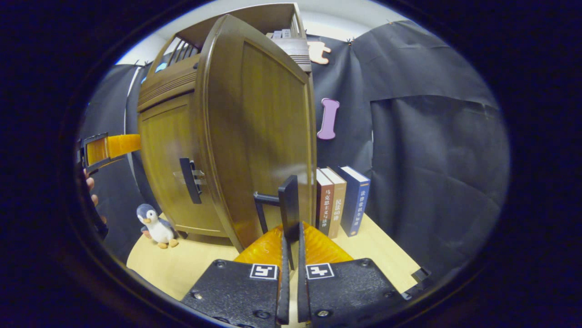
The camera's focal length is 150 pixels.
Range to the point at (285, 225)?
10.5 centimeters
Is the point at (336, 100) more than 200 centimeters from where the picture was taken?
no
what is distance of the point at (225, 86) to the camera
9.2 centimeters
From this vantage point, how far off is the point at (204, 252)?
41.0 centimeters
